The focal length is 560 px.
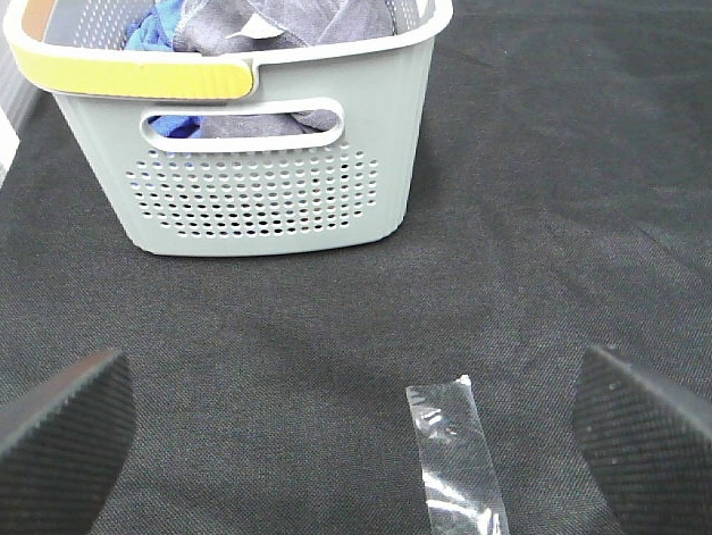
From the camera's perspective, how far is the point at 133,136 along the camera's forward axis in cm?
34.2

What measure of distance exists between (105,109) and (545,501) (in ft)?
1.146

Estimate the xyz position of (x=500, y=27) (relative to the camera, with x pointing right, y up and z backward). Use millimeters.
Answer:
(175, 291, -671)

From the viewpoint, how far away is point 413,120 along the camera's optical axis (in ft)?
1.203

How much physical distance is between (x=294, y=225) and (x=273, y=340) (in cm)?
8.7

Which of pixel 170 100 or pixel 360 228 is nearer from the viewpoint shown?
pixel 170 100

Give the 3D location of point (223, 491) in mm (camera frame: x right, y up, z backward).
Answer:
(-81, -136, -351)

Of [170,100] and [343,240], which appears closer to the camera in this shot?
[170,100]

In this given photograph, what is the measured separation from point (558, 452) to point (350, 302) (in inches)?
6.87

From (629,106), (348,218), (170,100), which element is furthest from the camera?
(629,106)

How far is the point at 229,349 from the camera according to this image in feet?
1.344

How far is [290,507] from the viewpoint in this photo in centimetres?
34.6

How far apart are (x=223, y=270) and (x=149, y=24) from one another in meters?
0.241

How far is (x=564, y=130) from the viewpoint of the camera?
55.6cm

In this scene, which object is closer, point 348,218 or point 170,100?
point 170,100

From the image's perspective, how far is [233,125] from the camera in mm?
348

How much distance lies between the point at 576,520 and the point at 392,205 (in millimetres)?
240

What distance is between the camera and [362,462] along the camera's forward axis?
361 millimetres

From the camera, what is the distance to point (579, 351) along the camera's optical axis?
408 millimetres

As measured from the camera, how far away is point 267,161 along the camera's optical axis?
369 millimetres

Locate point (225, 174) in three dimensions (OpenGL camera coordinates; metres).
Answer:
(-0.089, 0.063, -0.379)

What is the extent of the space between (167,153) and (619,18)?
599mm

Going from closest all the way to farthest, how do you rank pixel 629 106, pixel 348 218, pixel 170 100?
pixel 170 100
pixel 348 218
pixel 629 106
